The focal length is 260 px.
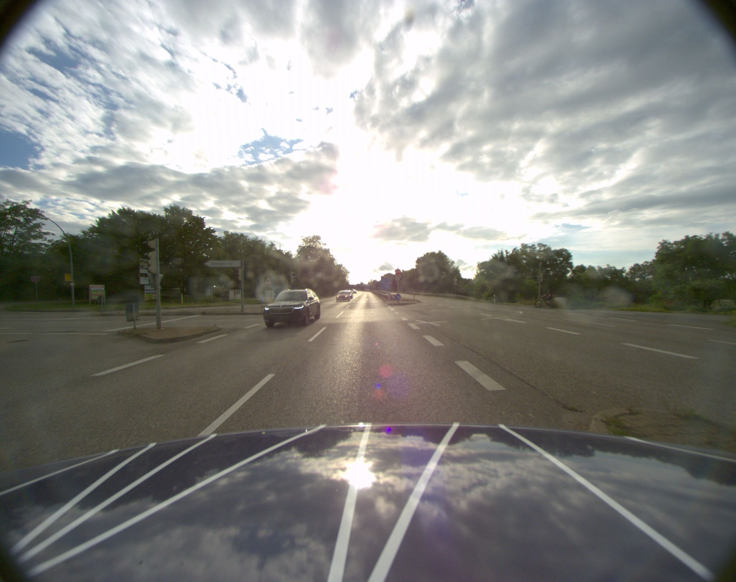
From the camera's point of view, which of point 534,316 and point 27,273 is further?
point 27,273

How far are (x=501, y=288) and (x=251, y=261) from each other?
50622 mm

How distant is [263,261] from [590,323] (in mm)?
64234

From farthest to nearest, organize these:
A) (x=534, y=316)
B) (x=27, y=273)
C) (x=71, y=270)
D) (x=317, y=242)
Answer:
(x=317, y=242) > (x=27, y=273) > (x=71, y=270) > (x=534, y=316)

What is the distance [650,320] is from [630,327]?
18.3ft

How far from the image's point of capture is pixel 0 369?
632cm

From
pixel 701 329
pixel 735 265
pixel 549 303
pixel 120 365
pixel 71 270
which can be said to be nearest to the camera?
pixel 120 365

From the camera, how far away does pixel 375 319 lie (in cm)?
1409

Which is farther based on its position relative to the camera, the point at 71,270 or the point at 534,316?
the point at 71,270

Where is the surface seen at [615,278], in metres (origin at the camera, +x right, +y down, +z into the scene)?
(59.14, -3.60, 62.16)

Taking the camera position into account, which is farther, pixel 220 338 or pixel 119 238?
pixel 119 238

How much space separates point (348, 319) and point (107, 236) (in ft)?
103

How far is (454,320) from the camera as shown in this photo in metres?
13.3

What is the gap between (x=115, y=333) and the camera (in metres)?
11.5

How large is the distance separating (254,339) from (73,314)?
22234mm

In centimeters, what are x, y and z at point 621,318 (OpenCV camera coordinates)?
(1561, 149, 1601)

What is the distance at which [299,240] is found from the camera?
68.8m

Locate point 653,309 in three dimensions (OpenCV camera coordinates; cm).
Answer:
(2731, 153, 2482)

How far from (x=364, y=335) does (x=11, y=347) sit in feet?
40.1

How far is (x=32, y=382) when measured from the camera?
17.6ft

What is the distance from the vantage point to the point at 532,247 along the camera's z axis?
50.9m

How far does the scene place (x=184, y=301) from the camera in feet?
105

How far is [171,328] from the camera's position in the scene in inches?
499
